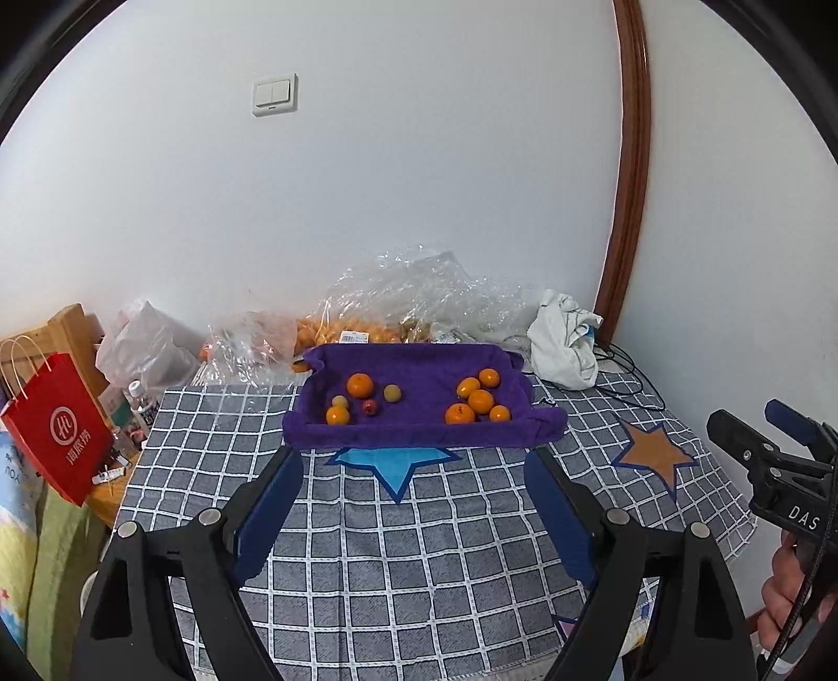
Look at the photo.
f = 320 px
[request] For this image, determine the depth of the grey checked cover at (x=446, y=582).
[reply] I'd estimate 27.4 cm.
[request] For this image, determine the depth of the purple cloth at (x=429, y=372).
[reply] I'd estimate 57.0 cm.
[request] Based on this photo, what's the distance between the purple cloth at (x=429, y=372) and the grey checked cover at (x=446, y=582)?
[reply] About 36.2 cm.
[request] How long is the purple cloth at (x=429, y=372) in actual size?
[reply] Around 35.5 cm long.
